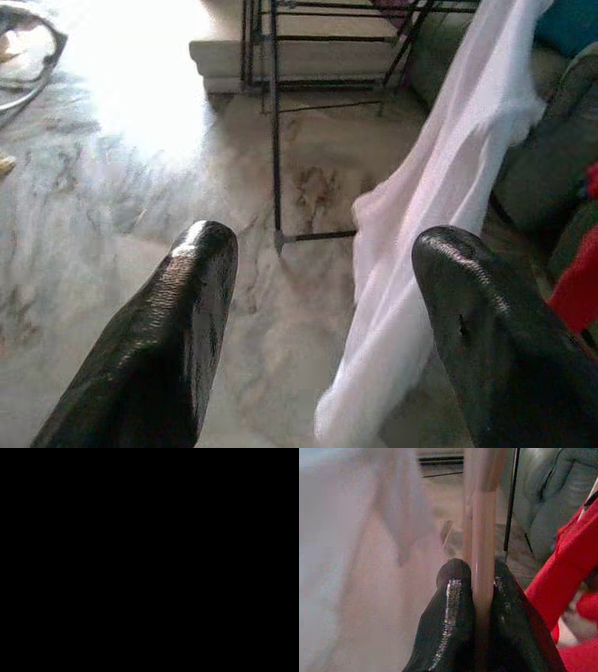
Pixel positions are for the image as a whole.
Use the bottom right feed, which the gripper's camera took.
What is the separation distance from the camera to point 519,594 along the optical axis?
0.065m

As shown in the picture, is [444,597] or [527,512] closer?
[444,597]

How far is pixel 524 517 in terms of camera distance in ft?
2.946

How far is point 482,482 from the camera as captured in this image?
6.0 centimetres

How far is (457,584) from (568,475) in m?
0.759

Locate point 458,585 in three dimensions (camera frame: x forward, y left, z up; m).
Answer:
(0.066, -0.003, -0.008)

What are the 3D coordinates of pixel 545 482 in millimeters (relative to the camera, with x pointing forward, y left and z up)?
(746, -353, 280)

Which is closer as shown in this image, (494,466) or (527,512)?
(494,466)

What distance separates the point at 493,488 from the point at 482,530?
13mm

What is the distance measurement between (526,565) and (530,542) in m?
0.108

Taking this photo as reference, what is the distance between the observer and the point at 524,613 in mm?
60

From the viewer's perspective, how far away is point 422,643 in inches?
2.24

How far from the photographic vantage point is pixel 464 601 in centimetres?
6.2

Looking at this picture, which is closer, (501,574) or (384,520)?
(501,574)

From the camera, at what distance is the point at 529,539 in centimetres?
91.4

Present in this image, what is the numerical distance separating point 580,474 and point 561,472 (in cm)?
7.2

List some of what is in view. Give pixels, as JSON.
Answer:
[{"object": "pink plastic hanger", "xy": [482, 518]}]

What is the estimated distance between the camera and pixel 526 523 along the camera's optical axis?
899 mm
